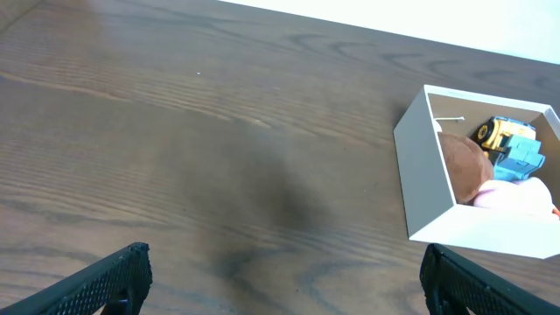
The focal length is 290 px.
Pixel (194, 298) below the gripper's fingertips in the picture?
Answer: Yes.
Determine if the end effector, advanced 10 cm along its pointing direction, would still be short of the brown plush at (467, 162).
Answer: Yes
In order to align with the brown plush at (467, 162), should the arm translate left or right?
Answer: Right, as far as I can tell.
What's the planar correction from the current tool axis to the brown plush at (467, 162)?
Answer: It's 22.9 cm right and 8.6 cm down.
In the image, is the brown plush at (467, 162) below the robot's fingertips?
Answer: No.
